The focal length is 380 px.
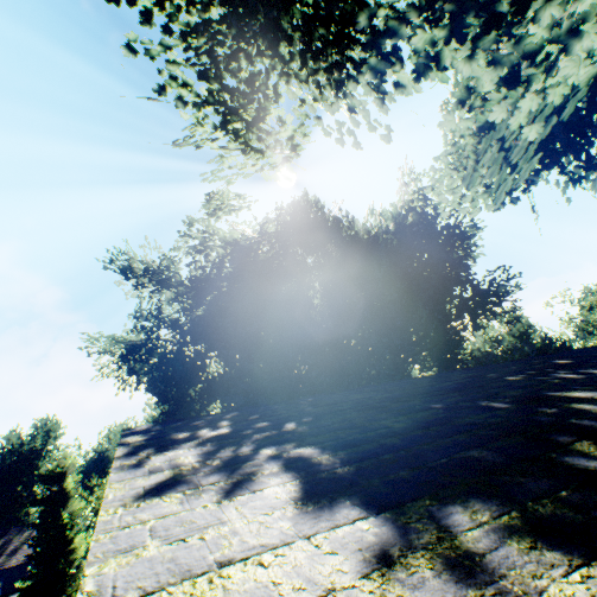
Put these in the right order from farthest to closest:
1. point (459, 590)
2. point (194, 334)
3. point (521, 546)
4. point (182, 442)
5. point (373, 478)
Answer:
point (194, 334), point (182, 442), point (373, 478), point (521, 546), point (459, 590)

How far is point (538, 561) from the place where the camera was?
3.68 feet

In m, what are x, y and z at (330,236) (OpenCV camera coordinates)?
(1.90, -3.60, 21.80)

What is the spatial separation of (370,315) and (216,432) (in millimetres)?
20056

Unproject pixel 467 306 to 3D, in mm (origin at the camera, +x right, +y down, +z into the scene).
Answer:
(9821, 464, 21596)

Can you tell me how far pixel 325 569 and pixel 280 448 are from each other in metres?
1.93

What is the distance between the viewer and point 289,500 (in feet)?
6.39

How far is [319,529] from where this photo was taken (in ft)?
5.13

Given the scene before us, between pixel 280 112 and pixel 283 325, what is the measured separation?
11955mm

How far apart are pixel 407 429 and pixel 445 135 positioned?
11.2m

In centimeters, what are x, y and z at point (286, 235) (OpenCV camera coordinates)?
(-69, -392, 2342)

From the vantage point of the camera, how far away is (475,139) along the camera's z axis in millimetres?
11154

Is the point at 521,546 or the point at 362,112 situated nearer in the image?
the point at 521,546

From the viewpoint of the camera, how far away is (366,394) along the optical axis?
621cm

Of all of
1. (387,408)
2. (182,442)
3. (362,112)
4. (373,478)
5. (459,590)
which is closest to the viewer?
(459,590)

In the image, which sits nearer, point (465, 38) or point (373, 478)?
point (373, 478)

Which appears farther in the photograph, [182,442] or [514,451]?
[182,442]

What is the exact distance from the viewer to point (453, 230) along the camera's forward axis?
19.5 meters

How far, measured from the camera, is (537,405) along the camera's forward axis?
3388mm

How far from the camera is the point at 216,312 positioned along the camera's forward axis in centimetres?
2395

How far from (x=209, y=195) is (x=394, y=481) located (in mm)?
24571

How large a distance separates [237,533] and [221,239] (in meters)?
25.1

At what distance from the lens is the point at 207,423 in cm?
541
